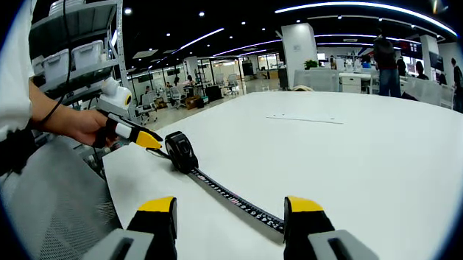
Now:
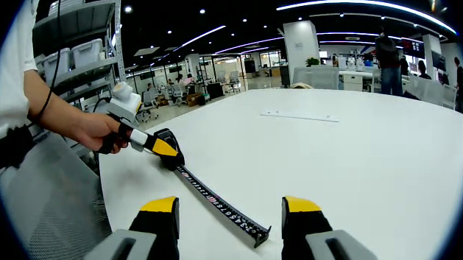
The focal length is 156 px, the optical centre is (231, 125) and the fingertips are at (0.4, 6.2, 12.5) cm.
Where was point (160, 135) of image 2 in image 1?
[173, 138]
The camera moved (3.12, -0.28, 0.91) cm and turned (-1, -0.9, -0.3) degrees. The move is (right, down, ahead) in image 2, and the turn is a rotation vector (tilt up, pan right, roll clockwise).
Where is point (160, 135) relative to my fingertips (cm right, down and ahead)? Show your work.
In image 1: (173, 138)
Lens distortion: too large to triangulate
Estimated depth ~ 32.1 cm
Right of the camera ~ -15.8 cm
Down from the camera ~ 2.1 cm
Offset = (right, down, depth) - fingertips = (-15.8, 2.1, 32.1) - (0.4, 6.2, 12.5) = (-16.2, -4.1, 19.6) cm
Would the fingertips close on that exact spot? no
